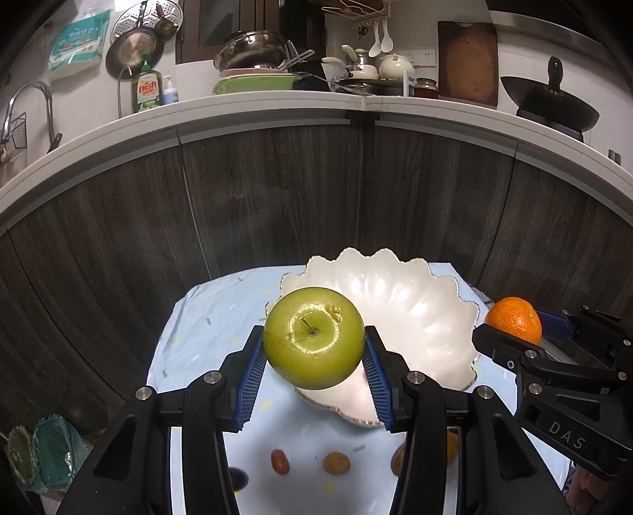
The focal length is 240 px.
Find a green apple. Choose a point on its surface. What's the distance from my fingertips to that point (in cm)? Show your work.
Where the fingertips would meet: pixel (313, 332), depth: about 13.1 cm
Green apple: pixel (313, 331), depth: about 9.6 cm
Forward = object depth - fingertip depth = 9.6 - 13.1 = -3.5 cm
Right of the fingertips: about 0.0 cm
Down from the fingertips: about -0.9 cm
Distance = sqrt(forward^2 + right^2 + down^2) = sqrt((-3.5)^2 + 0.0^2 + (-0.9)^2) = 3.6 cm
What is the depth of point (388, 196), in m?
0.58
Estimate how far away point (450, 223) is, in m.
0.47
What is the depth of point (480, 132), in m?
0.33
